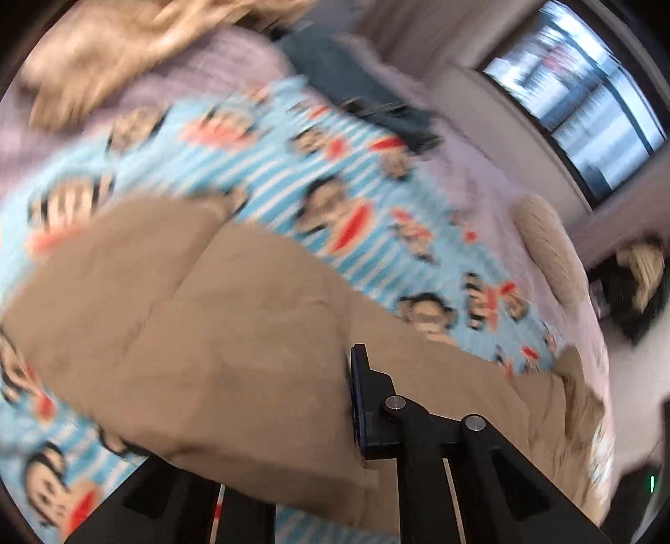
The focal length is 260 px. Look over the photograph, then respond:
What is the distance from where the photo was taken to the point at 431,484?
4.3 centimetres

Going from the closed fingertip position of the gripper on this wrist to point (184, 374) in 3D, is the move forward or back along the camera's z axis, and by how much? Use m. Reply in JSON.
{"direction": "back", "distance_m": 0.058}

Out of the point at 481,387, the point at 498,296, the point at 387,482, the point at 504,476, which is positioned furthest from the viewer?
the point at 498,296

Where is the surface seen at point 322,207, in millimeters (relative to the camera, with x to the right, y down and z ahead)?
(-12, -60, 191)

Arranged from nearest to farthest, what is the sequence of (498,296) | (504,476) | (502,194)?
(504,476), (498,296), (502,194)

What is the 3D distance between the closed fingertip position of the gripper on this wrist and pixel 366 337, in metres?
0.02

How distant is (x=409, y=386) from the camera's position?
144 mm

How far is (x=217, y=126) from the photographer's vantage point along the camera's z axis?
16.4cm

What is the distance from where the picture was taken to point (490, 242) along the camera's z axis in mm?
373

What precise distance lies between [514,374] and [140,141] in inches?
17.16

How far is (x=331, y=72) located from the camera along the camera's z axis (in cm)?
39.1

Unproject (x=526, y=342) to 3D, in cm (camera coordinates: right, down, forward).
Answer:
(26.7, 8.0, 28.8)

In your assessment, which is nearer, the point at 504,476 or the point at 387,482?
the point at 504,476

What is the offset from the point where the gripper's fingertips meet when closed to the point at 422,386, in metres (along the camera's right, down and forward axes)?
(0.054, 0.029, 0.019)

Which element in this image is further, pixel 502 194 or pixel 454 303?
pixel 502 194

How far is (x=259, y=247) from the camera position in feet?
0.46

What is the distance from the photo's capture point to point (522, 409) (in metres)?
0.18

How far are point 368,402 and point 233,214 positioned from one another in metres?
0.14

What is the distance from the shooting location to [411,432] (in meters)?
0.06

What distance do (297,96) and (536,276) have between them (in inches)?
22.18

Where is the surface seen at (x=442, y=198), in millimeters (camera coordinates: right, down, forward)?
(126, -105, 282)

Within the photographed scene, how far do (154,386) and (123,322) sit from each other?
0.04 metres

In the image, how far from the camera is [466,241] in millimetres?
287

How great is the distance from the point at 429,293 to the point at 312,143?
0.575 ft

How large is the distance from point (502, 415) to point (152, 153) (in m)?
0.34

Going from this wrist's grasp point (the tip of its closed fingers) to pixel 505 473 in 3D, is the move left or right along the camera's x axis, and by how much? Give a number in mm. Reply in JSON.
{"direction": "right", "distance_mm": 46}

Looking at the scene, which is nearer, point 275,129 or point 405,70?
point 275,129
